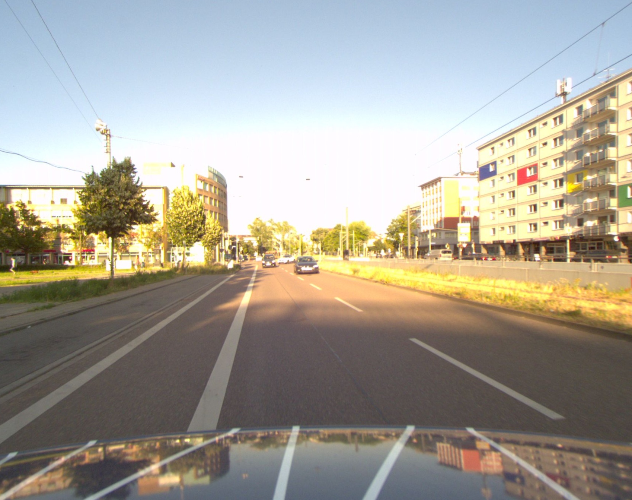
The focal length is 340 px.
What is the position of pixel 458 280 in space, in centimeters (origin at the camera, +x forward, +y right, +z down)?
(1716, 693, 155)

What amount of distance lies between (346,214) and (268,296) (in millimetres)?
29199

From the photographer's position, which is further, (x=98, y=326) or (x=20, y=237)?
(x=20, y=237)

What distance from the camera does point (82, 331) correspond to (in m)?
7.46

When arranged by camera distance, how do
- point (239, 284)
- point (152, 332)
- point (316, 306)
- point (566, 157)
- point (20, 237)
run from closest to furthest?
1. point (152, 332)
2. point (316, 306)
3. point (239, 284)
4. point (566, 157)
5. point (20, 237)

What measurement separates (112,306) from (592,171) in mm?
53321

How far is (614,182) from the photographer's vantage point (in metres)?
40.8

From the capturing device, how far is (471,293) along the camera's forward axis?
38.5 ft

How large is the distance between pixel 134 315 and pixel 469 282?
559 inches

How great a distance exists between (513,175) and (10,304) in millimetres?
63568

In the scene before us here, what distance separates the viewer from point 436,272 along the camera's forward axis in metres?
19.0

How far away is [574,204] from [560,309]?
45.9 m

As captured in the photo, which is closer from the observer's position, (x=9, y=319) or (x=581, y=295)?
(x=9, y=319)

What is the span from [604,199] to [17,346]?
179 ft

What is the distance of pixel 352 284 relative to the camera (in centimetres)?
1724

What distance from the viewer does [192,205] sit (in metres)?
28.9

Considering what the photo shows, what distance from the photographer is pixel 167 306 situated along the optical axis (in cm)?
1158

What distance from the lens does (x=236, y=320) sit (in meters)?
8.75

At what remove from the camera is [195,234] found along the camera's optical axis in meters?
29.4

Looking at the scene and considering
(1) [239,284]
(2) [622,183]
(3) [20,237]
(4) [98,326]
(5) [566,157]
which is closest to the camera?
(4) [98,326]

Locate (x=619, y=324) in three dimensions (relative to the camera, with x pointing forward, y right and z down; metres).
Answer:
(6.98, 5.89, 1.47)

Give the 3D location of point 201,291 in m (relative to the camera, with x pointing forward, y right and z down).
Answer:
(16.58, -5.83, 2.09)

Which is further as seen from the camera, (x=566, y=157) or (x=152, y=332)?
(x=566, y=157)
